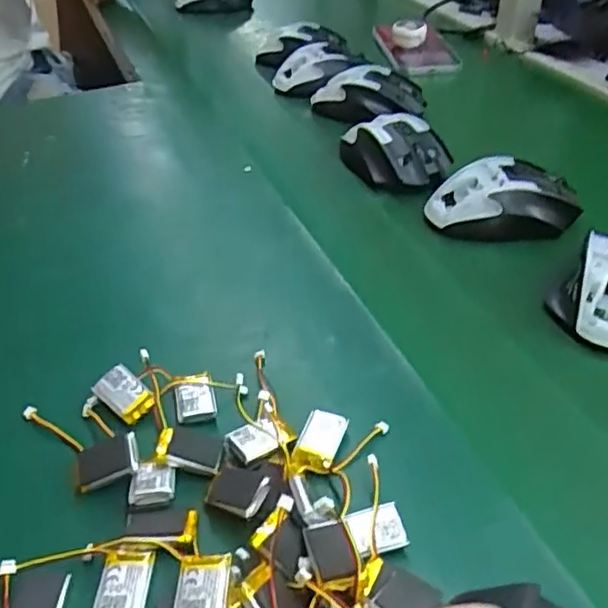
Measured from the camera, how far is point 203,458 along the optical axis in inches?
12.33

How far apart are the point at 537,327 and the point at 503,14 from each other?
57.9 cm

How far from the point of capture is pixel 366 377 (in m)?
0.36

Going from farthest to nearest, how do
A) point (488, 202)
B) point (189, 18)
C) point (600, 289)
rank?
point (189, 18) → point (488, 202) → point (600, 289)

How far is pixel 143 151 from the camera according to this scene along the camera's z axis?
611 mm

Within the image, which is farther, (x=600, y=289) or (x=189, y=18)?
(x=189, y=18)

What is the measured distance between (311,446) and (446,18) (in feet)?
2.76

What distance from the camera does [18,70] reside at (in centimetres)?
107.6

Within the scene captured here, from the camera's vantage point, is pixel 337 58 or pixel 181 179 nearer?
pixel 181 179

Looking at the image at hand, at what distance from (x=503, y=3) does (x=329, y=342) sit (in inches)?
26.04

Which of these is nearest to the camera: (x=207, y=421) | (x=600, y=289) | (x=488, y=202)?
(x=207, y=421)

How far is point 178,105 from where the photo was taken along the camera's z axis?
0.70 metres

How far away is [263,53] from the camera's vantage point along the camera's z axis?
0.80 meters

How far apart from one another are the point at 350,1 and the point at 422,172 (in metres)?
0.77

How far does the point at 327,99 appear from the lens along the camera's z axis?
68.0cm

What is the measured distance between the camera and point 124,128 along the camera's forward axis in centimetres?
64.5

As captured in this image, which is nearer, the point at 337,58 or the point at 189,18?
the point at 337,58

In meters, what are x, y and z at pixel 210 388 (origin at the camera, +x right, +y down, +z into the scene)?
(-0.051, 0.046, 0.353)

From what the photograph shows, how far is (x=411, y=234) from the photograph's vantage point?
524 millimetres

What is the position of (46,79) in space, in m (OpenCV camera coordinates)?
(-0.446, -0.388, 1.122)

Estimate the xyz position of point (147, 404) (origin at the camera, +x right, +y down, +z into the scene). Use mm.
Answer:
(-83, 53, 345)

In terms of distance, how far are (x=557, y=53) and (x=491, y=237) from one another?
445 millimetres
